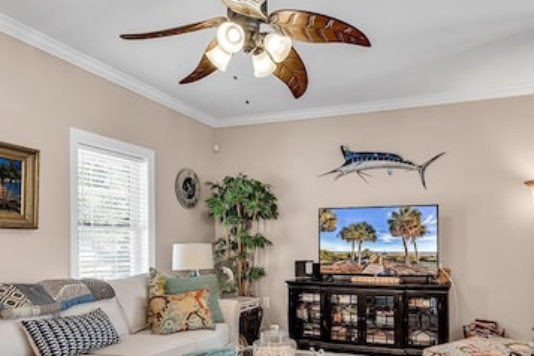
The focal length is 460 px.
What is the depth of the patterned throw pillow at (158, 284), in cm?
373.8
